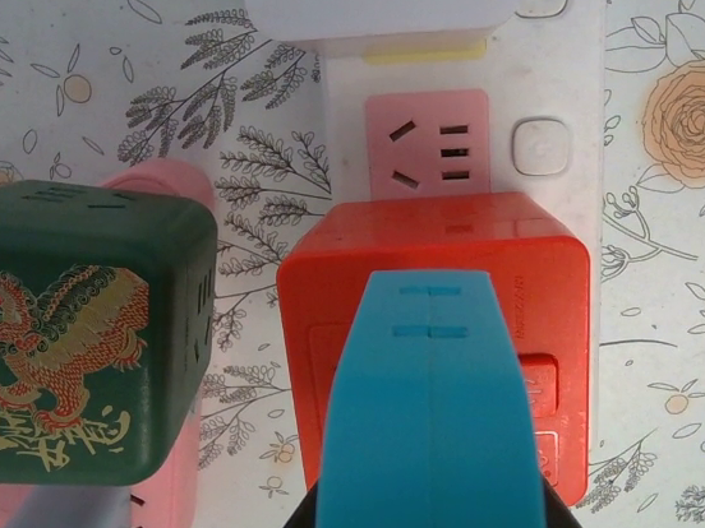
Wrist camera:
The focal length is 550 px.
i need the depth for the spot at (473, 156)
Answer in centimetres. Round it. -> Somewhere near 15 cm.
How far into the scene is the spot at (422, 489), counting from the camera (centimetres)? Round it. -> I'd say 5 cm.
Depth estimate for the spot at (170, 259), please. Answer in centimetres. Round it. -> It's about 12 cm away.
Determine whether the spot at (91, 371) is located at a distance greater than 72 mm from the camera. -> Yep.
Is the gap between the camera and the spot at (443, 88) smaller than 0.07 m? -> Nope.
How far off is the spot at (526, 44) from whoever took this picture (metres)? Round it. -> I'd estimate 0.14 m.
